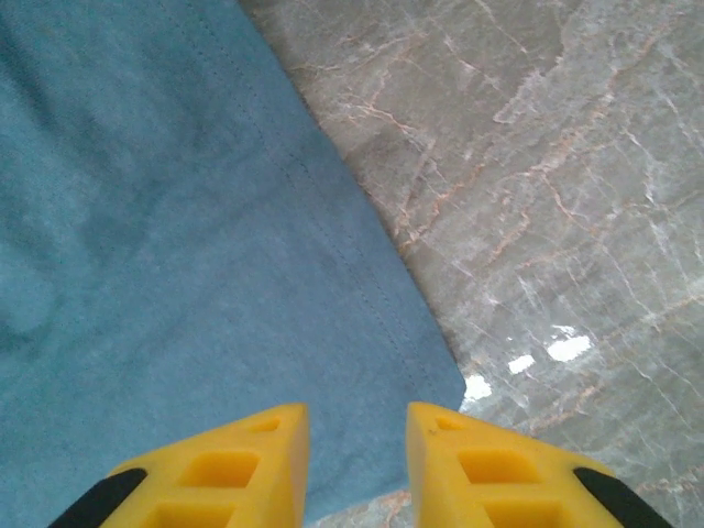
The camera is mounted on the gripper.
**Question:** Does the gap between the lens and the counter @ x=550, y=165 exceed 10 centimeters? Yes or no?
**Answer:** Yes

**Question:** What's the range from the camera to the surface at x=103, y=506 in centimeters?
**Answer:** 5.5

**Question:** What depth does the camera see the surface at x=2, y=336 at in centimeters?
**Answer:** 16.7

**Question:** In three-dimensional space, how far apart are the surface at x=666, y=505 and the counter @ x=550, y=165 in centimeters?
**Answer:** 14.2

